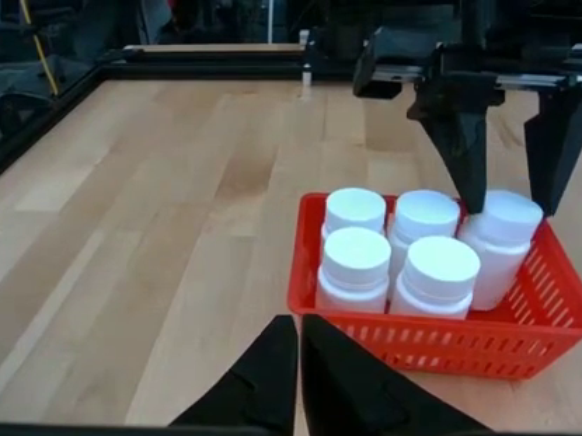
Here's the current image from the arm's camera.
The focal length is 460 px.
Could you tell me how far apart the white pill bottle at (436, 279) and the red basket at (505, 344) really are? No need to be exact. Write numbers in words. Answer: Five centimetres
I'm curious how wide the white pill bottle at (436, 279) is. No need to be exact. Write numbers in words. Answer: Three centimetres
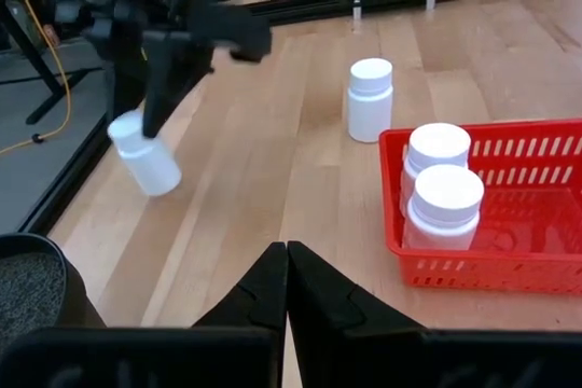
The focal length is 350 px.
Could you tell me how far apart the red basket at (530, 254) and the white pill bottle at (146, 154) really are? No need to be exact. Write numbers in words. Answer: Twenty-seven centimetres
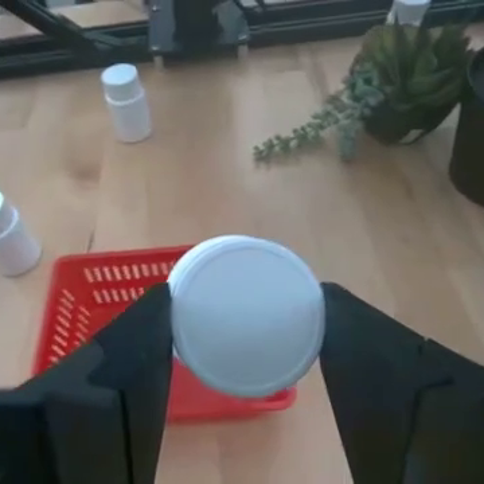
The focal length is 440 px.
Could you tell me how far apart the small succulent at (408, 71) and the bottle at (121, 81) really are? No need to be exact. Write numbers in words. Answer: Twenty-five centimetres
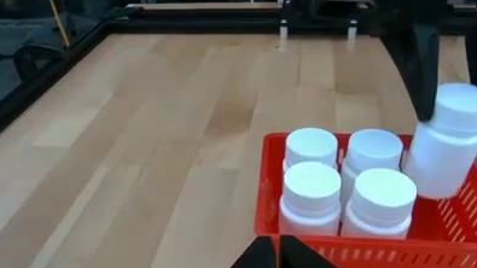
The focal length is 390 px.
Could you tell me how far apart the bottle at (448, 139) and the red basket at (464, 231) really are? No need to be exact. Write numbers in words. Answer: Seven centimetres
